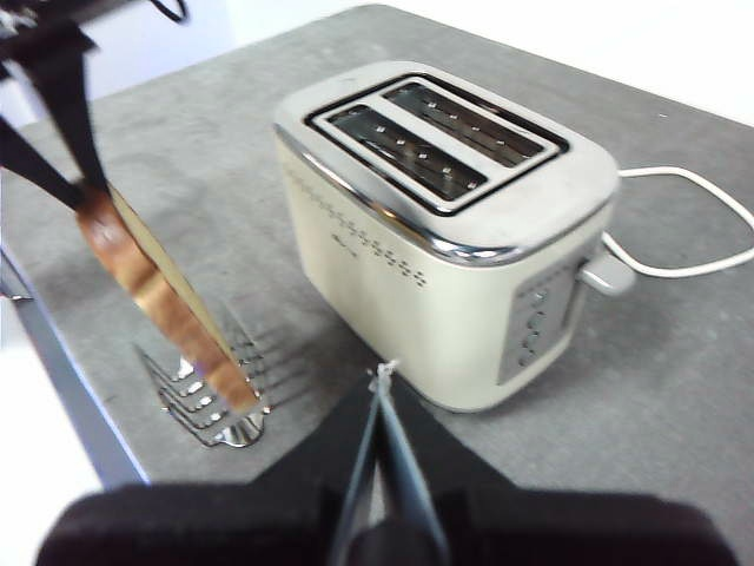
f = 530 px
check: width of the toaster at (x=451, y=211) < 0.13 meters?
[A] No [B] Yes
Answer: [A] No
